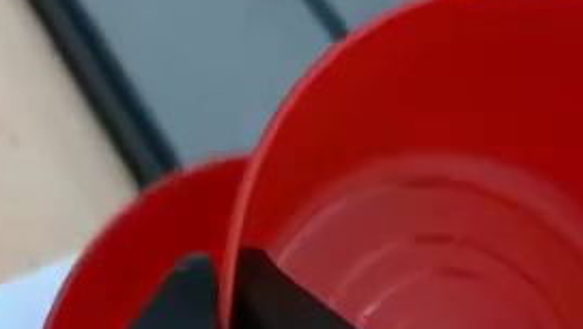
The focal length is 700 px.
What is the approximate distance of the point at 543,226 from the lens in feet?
0.536

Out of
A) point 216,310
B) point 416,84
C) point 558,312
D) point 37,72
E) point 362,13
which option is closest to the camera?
point 216,310

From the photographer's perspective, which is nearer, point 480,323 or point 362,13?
point 480,323

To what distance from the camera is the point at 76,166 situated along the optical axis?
326 millimetres

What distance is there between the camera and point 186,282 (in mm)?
91

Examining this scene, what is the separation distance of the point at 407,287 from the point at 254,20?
1573 millimetres

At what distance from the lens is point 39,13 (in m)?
0.354

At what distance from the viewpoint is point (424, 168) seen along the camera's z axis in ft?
0.508

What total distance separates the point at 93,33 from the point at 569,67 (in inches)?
10.00

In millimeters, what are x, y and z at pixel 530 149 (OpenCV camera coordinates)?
(49, -3, 159)

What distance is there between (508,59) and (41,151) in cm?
23.9

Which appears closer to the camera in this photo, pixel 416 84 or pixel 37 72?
pixel 416 84

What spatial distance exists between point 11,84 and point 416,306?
25.2 cm

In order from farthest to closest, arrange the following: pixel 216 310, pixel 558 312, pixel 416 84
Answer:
pixel 558 312 → pixel 416 84 → pixel 216 310

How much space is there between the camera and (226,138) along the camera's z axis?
4.793ft

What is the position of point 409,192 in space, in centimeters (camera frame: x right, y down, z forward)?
(2.4, 0.6, 15.4)

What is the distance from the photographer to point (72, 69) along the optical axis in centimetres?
34.8

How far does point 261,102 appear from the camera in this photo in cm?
155.7

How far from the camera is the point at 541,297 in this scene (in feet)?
0.532

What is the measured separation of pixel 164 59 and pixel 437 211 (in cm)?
138.7

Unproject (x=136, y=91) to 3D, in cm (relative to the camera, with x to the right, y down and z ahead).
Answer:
(-7.8, -3.7, 34.1)

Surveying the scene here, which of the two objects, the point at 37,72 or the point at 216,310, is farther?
the point at 37,72

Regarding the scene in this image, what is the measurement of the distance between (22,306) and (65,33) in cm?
22.2
